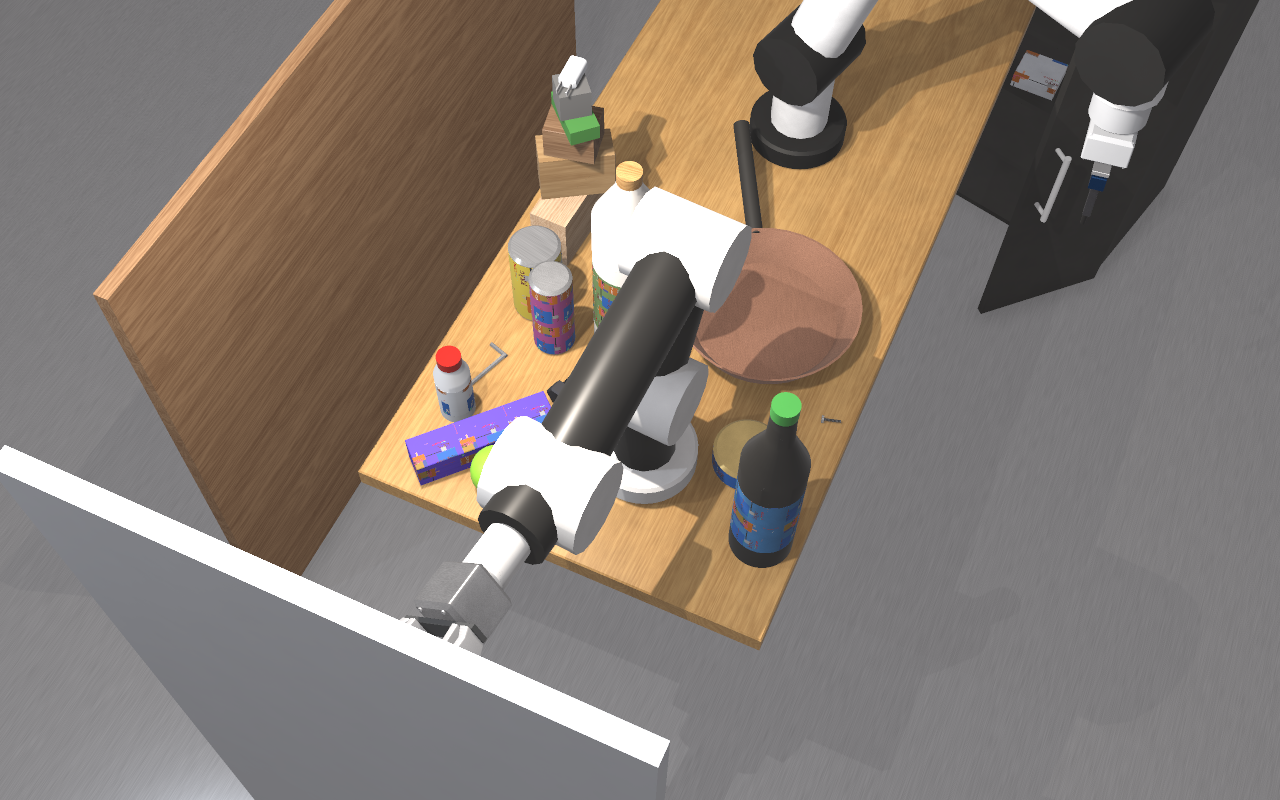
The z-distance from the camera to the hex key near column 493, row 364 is 175 cm.
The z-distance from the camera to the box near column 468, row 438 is 165 cm.
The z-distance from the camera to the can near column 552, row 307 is 167 cm.
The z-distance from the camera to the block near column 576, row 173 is 176 cm.
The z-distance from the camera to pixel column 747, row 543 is 157 cm.
